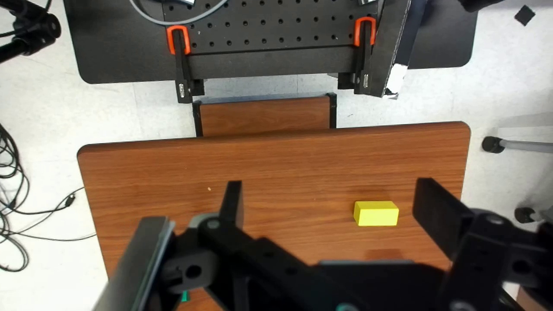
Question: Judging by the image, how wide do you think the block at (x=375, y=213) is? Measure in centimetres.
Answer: roughly 3.8 centimetres

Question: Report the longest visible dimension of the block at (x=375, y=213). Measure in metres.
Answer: roughly 0.067 metres

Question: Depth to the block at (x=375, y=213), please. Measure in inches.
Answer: roughly 19.4 inches

